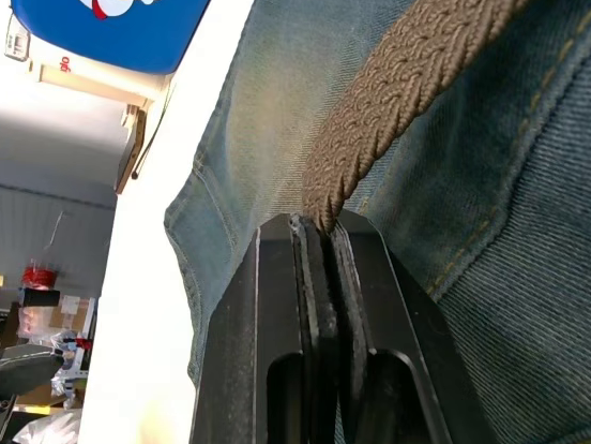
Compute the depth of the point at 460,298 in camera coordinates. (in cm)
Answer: 9.6 cm
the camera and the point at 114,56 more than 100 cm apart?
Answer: Nope
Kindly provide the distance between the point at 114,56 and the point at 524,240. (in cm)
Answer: 63.5 cm
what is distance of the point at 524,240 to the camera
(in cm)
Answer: 8.6 cm
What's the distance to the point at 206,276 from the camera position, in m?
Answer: 0.309 m
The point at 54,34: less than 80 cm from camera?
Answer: Yep
